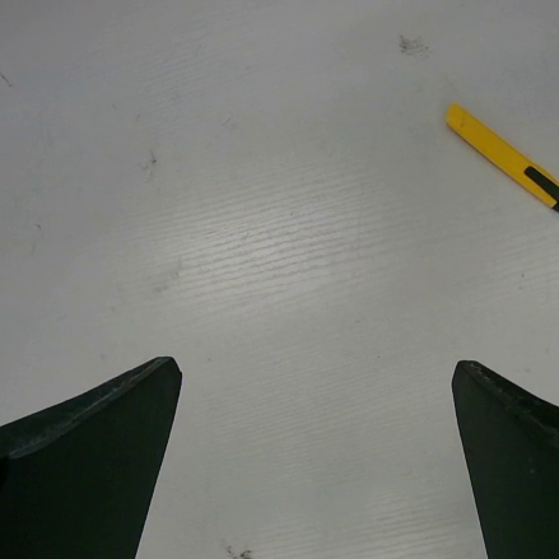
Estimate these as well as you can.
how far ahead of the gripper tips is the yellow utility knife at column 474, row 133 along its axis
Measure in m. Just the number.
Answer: 0.208
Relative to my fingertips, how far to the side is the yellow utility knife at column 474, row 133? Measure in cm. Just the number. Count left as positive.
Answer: -9.5
